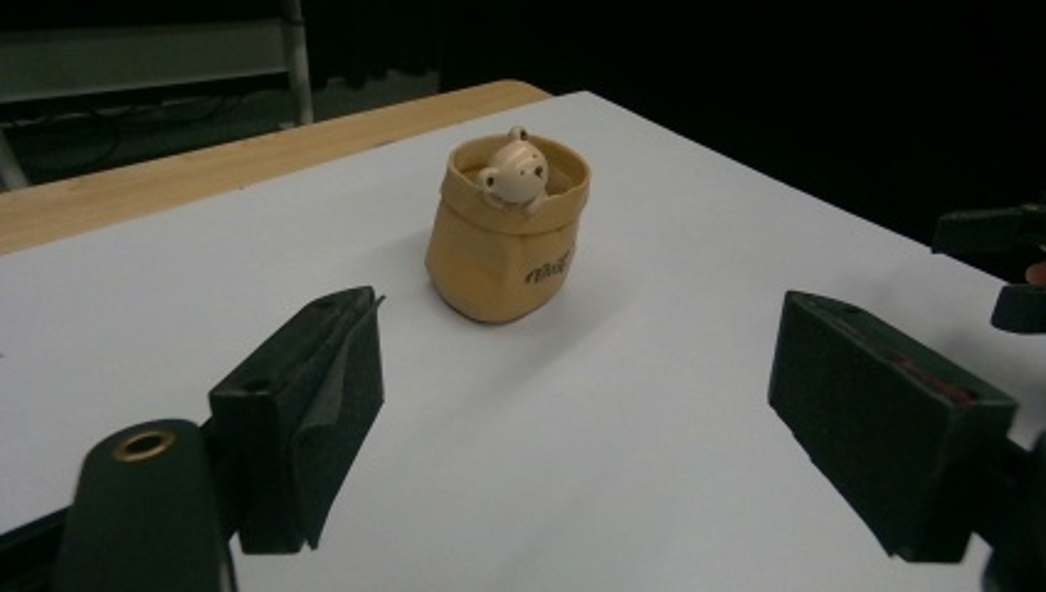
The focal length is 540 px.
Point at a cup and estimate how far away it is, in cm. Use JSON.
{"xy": [504, 235], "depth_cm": 25.9}
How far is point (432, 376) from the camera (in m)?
0.264
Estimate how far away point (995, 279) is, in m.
0.428
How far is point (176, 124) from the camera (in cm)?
175.2
